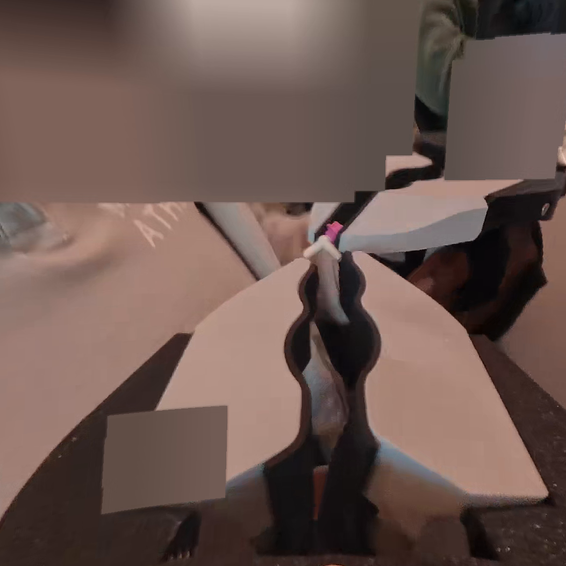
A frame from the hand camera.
> From where this photo was taken, how far away is the spot at (203, 307)? Roughly is fine. Use a full sentence.
The distance from the camera to the spot at (203, 307) is 23 centimeters.
> How far away does the spot at (79, 509) sit from the point where this was shot? Roughly is fine. Use a full sentence.
The picture puts the spot at (79, 509) at a depth of 6 centimeters.
> Which of the two, the spot at (167, 279) or the spot at (435, 529), is further from the camera? Use a full sentence.
Between the spot at (167, 279) and the spot at (435, 529), the one lying at greater depth is the spot at (167, 279).
> What's the camera-distance offset of the spot at (177, 294) beyond the spot at (237, 311)? Roughly is fine. Use a full sentence.
How much farther the spot at (177, 294) is than the spot at (237, 311) from the camera: 12 centimeters.
> Is the spot at (292, 345) less than 20 centimeters out from the lens? Answer yes or no.
yes
> Kindly provide the distance between the spot at (237, 311) and the spot at (177, 294). Roughly is fine. Use a full sentence.
The estimated distance from the spot at (177, 294) to the spot at (237, 311) is 12 centimeters.
